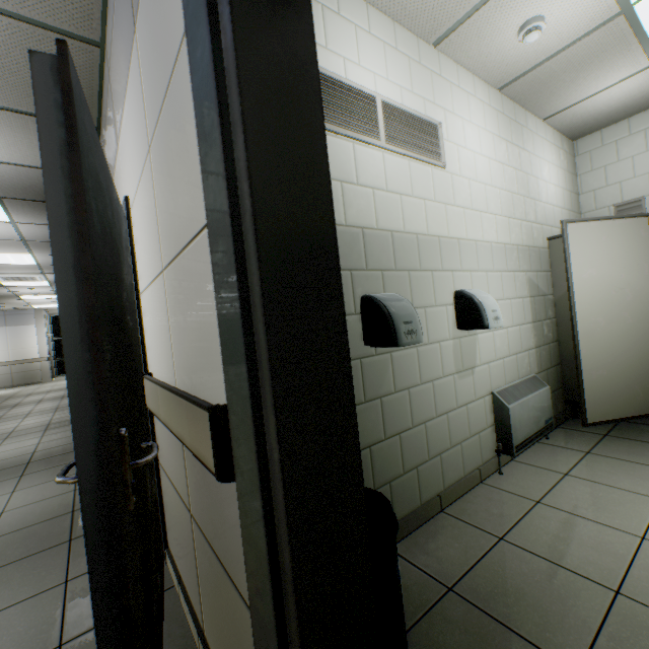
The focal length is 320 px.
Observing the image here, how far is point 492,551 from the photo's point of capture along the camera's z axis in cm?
175

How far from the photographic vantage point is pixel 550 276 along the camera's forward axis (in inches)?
138

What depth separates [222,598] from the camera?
1055 mm

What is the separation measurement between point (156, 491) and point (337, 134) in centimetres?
232

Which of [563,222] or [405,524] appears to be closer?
[405,524]

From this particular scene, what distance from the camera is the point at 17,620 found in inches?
64.5

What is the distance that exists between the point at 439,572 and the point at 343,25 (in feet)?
10.0

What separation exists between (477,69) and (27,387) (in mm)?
17500

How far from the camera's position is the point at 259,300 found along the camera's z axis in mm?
625

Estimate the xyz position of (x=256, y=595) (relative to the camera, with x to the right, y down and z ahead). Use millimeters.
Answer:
(-153, 607, 726)

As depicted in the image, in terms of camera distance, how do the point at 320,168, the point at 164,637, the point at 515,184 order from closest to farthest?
the point at 320,168, the point at 164,637, the point at 515,184

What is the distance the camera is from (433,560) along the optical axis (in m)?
1.73

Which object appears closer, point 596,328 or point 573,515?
point 573,515

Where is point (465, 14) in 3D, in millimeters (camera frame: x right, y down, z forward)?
(964, -2111, 2211)

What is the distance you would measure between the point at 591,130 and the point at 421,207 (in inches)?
136

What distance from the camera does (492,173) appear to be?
2.87m

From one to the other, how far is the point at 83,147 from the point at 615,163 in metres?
5.34

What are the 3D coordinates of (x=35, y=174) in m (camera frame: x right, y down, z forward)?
(-3.19, -1.65, 3.58)

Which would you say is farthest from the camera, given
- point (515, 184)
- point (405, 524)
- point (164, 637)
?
point (515, 184)

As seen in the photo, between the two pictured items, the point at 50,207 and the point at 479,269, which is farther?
the point at 479,269

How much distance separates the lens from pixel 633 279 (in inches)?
111

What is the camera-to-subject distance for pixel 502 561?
167 cm

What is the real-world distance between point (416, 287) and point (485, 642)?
1740 mm
